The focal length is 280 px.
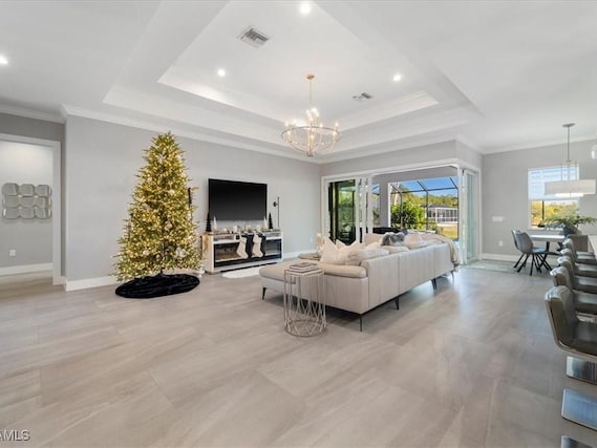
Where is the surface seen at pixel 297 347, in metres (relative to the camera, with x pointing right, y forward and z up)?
(-0.01, 2.60, -1.14)

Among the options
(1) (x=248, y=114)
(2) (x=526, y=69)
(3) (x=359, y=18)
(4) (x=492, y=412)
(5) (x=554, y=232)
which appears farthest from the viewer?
(5) (x=554, y=232)

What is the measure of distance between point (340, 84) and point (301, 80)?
666 millimetres

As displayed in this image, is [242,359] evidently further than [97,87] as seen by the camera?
No

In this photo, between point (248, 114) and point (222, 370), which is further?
point (248, 114)

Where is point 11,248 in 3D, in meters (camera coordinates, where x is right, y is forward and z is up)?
(-6.17, 5.93, -0.52)

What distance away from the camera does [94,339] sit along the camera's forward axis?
275 centimetres

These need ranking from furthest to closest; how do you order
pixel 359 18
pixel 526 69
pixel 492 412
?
pixel 526 69 > pixel 359 18 > pixel 492 412

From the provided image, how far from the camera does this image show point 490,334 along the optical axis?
291 centimetres

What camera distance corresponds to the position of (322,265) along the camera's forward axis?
3.39 meters

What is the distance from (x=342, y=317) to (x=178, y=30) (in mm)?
3726

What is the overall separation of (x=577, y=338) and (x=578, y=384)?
34.2 inches

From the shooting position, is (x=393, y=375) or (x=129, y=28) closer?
(x=393, y=375)

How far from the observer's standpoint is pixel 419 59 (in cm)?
347

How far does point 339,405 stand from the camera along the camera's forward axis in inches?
71.4

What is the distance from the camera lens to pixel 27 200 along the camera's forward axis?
20.2 feet

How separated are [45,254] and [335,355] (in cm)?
728

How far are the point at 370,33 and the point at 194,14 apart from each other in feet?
5.91

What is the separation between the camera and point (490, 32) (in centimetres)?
287

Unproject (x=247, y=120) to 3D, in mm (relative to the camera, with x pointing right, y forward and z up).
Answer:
(-1087, 5929, 2184)

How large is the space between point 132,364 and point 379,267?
2.59 meters

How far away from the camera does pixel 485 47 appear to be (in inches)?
123

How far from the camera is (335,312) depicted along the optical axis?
11.9 feet
